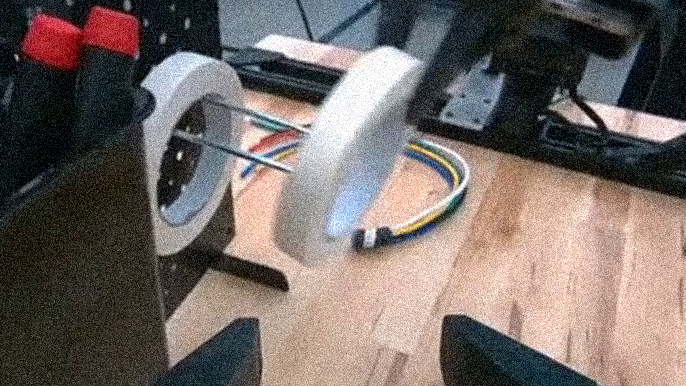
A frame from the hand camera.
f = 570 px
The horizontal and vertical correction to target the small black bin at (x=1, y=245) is 8.1 centimeters left and 1.1 centimeters up.
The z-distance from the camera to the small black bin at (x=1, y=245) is 13.2 centimeters.
